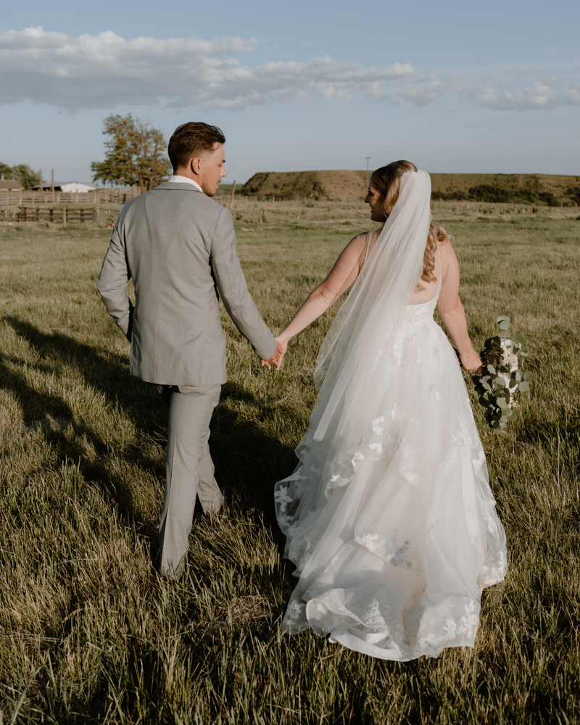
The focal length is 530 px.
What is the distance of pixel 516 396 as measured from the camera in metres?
4.46

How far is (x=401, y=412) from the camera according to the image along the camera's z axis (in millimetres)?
3006

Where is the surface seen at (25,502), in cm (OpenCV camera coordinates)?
(-188, 99, 378)

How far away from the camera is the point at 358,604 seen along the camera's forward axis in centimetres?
265

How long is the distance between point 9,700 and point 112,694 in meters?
0.43

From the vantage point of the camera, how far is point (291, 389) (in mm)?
6059

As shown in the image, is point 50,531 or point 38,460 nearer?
point 50,531

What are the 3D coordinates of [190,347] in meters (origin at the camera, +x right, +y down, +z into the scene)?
(-0.56, -0.08, 2.98)

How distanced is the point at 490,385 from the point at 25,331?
24.6 feet

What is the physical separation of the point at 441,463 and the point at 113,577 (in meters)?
1.93

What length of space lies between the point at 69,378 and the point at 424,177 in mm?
5079

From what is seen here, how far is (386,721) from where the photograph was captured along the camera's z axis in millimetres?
2105

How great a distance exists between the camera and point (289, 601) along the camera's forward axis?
274 cm

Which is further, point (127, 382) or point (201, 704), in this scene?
point (127, 382)

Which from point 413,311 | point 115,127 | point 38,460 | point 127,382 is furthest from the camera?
point 115,127

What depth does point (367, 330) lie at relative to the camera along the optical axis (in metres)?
3.13

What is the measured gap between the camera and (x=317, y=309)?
11.6 ft

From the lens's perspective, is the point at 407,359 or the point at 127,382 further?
the point at 127,382

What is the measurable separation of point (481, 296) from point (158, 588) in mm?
9926

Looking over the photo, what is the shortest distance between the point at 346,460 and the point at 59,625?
171 centimetres

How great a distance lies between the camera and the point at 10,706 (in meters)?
2.24

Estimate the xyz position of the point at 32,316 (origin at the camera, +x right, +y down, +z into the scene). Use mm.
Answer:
(-4649, -833, 9633)

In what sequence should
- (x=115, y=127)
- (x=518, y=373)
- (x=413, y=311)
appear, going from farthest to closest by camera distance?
(x=115, y=127), (x=518, y=373), (x=413, y=311)
